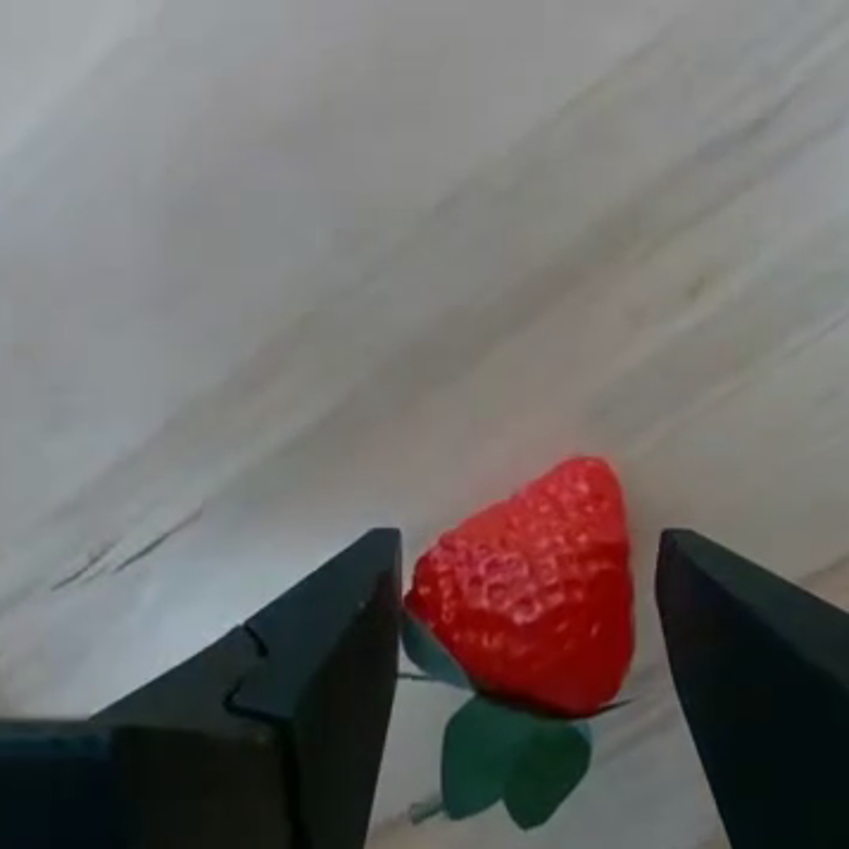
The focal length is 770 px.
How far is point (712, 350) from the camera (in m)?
0.111
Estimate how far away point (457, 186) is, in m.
0.109
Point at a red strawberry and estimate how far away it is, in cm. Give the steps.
Pixel: (519, 595)
Endpoints: (490, 510), (614, 696)
Apparent size = √((614 − 490)² + (696 − 510)²) = 224 px
Actual size ≈ 2.9 cm
Depth = focal length × actual size / apparent size = 770 × 2.9 / 224 = 10.0 cm
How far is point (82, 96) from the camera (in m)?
0.112
